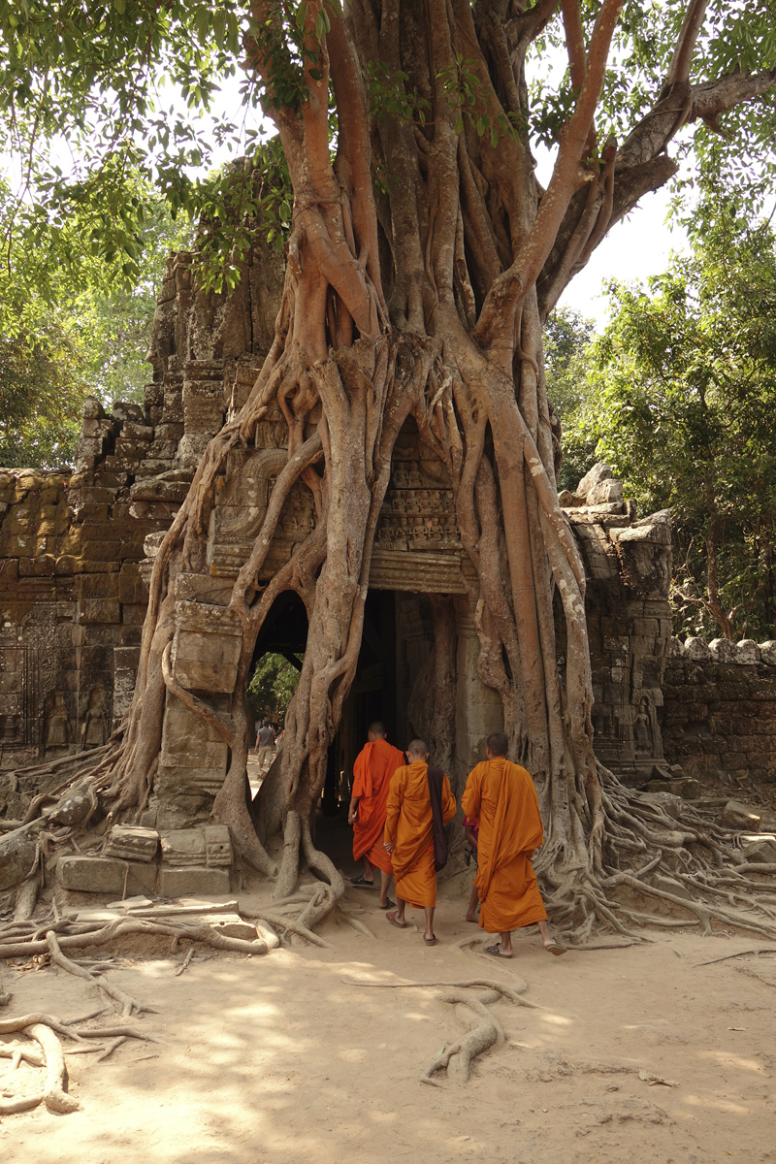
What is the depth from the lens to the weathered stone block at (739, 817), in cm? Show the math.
Edge pixels: (723, 812), (761, 820)
True span across the line of sight ≈ 30.1 cm
Span in the image = √((761 - 723)² + (820 - 812)²) = 39 px
Focal length ≈ 860 px
Depth = focal length · true span / span in the image = 860 · 30.1 / 39 = 663.7 cm
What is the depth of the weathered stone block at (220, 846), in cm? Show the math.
Edge pixels: (217, 824), (219, 866)
True span across the line of sight ≈ 23.8 cm
Span in the image = √((219 - 217)² + (866 - 824)²) = 42 px
Depth = focal length · true span / span in the image = 860 · 23.8 / 42 = 487.3 cm
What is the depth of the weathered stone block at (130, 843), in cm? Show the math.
Edge pixels: (107, 839), (158, 849)
True span across the line of sight ≈ 28.3 cm
Span in the image = √((158 - 107)² + (849 - 839)²) = 52 px
Depth = focal length · true span / span in the image = 860 · 28.3 / 52 = 468.0 cm
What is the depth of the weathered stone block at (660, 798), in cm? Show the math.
Edge pixels: (644, 786), (683, 807)
True span across the line of sight ≈ 31.8 cm
Span in the image = √((683 - 644)² + (807 - 786)²) = 44 px
Depth = focal length · true span / span in the image = 860 · 31.8 / 44 = 621.5 cm
